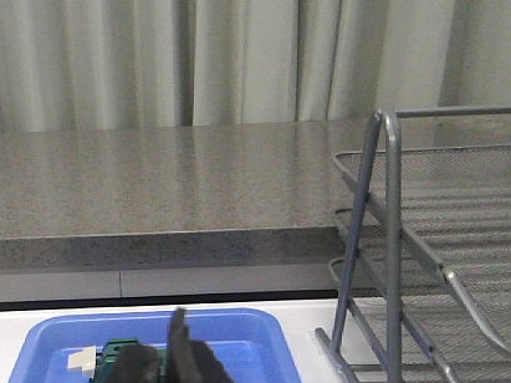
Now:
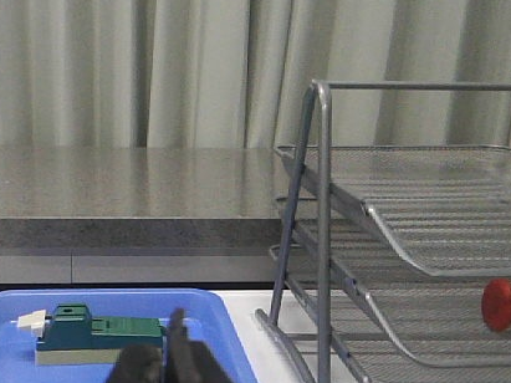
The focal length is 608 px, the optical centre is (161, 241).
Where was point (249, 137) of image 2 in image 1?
[301, 108]
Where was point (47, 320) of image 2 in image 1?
[98, 357]
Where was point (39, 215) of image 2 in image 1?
[84, 232]
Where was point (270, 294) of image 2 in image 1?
[331, 309]
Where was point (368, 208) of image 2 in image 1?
[447, 273]
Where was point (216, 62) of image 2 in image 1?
[264, 32]
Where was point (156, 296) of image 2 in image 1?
[208, 318]
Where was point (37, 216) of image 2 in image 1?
[83, 233]
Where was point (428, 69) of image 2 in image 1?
[499, 24]
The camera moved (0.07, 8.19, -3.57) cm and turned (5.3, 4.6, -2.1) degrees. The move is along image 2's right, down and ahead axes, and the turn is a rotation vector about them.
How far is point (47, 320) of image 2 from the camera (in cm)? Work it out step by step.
Match in image 1: (98, 357)
Lens distortion: small
With the camera's turn undone = (98, 357) rotated by (-5.3, -4.6, 2.1) degrees = (41, 415)
Shift in y = 415 - 320 = 95 px
Pixels from centre = 415 - 241 = 174 px
Depth = (focal length * move down - pixels from centre * move ahead) / shift = (608 * 8.19 - 174 * (-3.57)) / 95 = (4979.52 - (-621.18)) / 95 = 5600.7 / 95 = 59.0 cm
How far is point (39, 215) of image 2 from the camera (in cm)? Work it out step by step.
Match in image 1: (84, 232)
Lens distortion: small
With the camera's turn undone = (84, 232) rotated by (-5.3, -4.6, 2.1) degrees = (33, 285)
Shift in y = 285 - 215 = 70 px
Pixels from centre = 285 - 241 = 44 px
Depth = (focal length * move down - pixels from centre * move ahead) / shift = (608 * 8.19 - 44 * (-3.57)) / 70 = (4979.52 - (-157.08)) / 70 = 5136.6 / 70 = 73.4 cm
